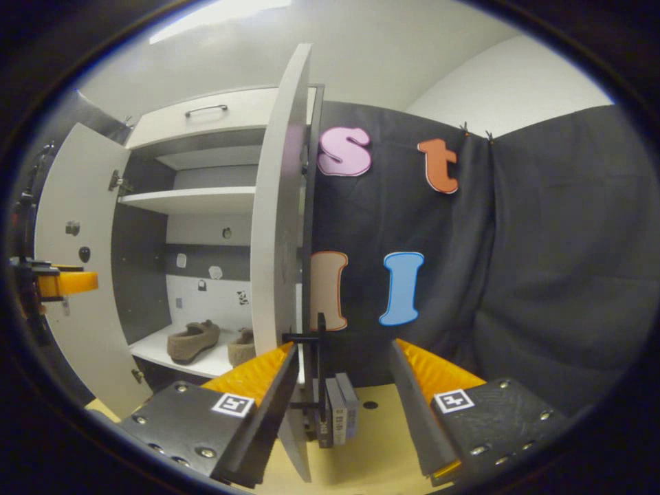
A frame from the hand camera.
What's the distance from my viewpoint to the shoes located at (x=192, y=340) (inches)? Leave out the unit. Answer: 17.6
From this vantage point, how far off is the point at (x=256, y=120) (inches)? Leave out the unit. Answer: 14.6
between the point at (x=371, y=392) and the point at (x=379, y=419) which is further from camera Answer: point at (x=371, y=392)
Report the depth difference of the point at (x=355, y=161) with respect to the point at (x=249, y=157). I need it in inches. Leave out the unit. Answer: 5.4
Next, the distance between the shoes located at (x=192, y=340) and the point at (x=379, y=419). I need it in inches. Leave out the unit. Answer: 25.6
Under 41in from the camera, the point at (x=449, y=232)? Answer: yep
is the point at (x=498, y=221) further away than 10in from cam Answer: yep
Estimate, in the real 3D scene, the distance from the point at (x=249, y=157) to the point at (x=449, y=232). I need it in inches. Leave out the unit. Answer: 29.4
